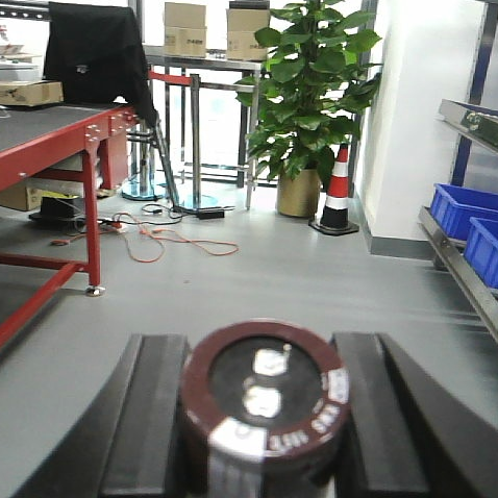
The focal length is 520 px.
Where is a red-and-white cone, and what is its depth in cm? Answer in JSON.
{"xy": [333, 224], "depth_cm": 304.5}
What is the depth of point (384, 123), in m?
2.703
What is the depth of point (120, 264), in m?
2.548
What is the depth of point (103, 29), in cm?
222.6
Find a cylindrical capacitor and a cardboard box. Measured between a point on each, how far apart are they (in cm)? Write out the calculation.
Cylindrical capacitor: pixel (264, 393), depth ~ 8.7 cm
Cardboard box: pixel (30, 94), depth ~ 211.4 cm
Gap in the image plane ~ 109.3 cm
Depth gap = 211.4 - 8.7 = 202.7 cm
Straight-line distance = sqrt(gap in the image plane**2 + depth gap**2) = sqrt(109.3**2 + 202.7**2) = 230.3 cm
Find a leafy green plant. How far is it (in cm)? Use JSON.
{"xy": [315, 85], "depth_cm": 293.2}
